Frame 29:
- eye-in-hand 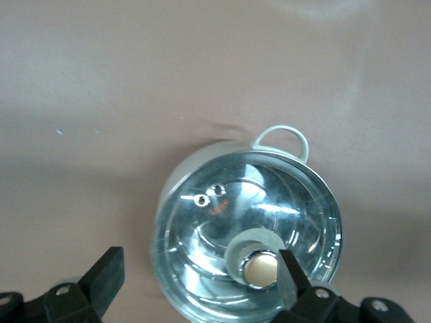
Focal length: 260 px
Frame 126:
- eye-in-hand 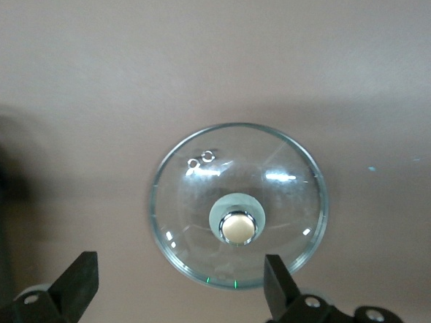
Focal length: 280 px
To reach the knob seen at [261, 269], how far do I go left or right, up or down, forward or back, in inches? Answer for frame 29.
right: 2.1 inches, down: 2.0 inches, forward: 3.5 inches
